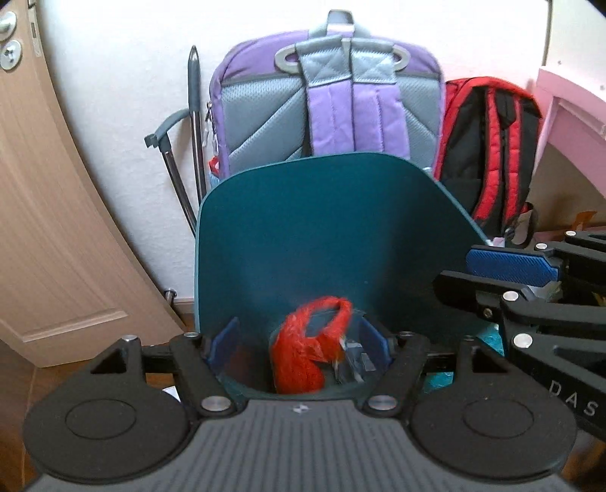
Along the camera's viewing axis, the surface at (403, 95) is 11.0 inches out.
Straight-line distance, the surface at (176, 477) to the surface at (360, 462): 1.3 inches.
Subtracting the depth of the surface at (360, 462) from that of the surface at (65, 153) gives 12.2 inches.
